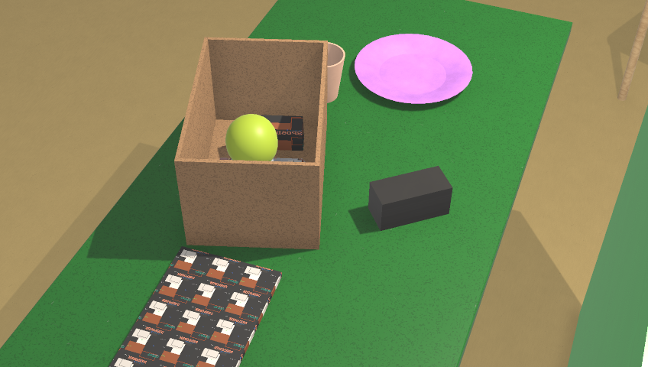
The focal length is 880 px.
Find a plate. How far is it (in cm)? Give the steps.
Pixel: (413, 68)
Endpoints: (354, 68), (471, 68)
Span in pixels = 471 − 354 = 117 px
Real span ≈ 21.6 cm
Depth = focal length × real span / span in pixels = 880 × 21.6 / 117 = 162.5 cm
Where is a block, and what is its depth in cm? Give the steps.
Pixel: (409, 198)
Endpoints: (368, 208), (452, 187)
Span in pixels = √((452 − 368)² + (208 − 187)²) = 87 px
Real span ≈ 13.3 cm
Depth = focal length × real span / span in pixels = 880 × 13.3 / 87 = 134.5 cm
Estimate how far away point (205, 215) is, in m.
1.287
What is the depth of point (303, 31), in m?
1.747
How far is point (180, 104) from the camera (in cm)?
295.2
